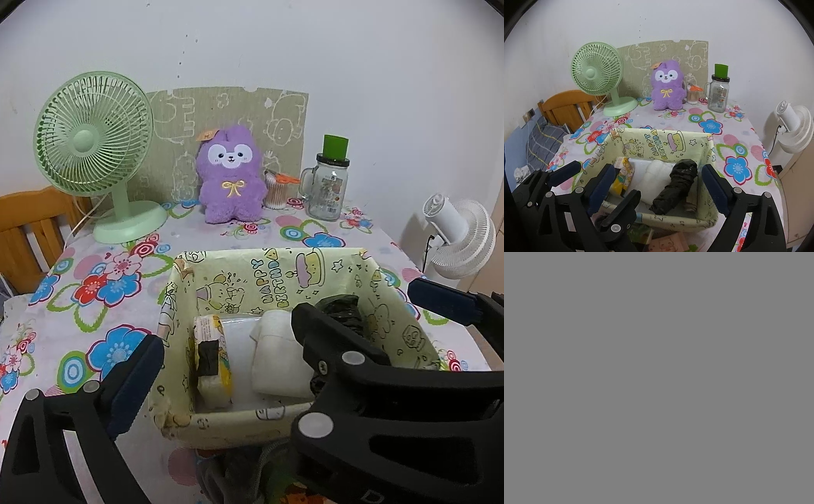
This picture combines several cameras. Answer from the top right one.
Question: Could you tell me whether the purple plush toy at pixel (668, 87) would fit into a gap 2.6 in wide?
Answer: No

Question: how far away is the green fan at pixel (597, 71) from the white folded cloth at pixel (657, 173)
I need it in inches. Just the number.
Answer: 14.5

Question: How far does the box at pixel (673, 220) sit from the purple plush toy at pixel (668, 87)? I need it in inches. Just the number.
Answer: 17.0

